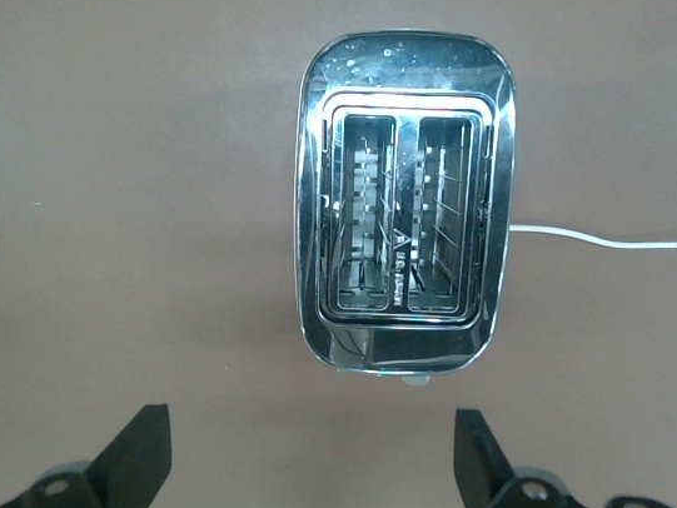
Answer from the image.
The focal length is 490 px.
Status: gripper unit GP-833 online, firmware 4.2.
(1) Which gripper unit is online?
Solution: The gripper unit online is GP-833.
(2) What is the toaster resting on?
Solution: It is on a plain, brownish-beige surface.
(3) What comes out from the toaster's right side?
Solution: A white cord
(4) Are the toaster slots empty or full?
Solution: Empty
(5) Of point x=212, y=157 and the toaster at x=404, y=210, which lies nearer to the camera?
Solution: The toaster at x=404, y=210.
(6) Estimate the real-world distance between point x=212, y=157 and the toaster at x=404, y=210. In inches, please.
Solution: 10.4 in.
